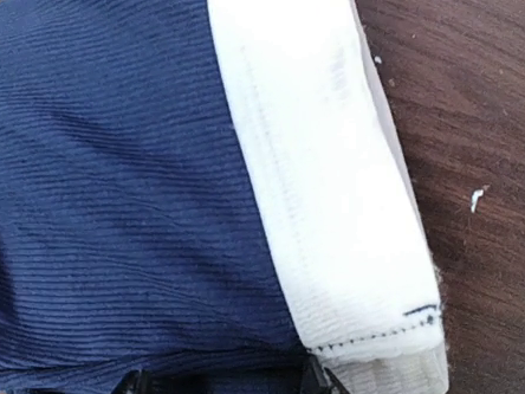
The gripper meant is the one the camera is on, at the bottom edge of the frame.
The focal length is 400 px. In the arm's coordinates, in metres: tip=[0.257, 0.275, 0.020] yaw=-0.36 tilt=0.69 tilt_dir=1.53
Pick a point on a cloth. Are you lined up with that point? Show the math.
Cloth: at (138, 168)
Spot straight below the gripper: (236, 381)
Error right in the image ≈ -0.024 m
Error up in the image ≈ 0.059 m
Image right, in the arm's axes = (cos(yaw), sin(yaw)) = (cos(-0.36), sin(-0.36)) = (0.936, -0.352)
Image up, in the arm's axes = (-sin(yaw), cos(yaw)) = (0.352, 0.936)
Move = error right · image right + error up · image up = -0.024 · (0.936, -0.352) + 0.059 · (0.352, 0.936) = (-0.002, 0.064) m
Target = tip + move = (0.257, 0.275) + (-0.002, 0.064) = (0.255, 0.339) m
Length of the move = √((-0.002)² + 0.064²) = 0.064 m
Lined up (within 0.02 m)? 0.064 ≥ 0.02, so no
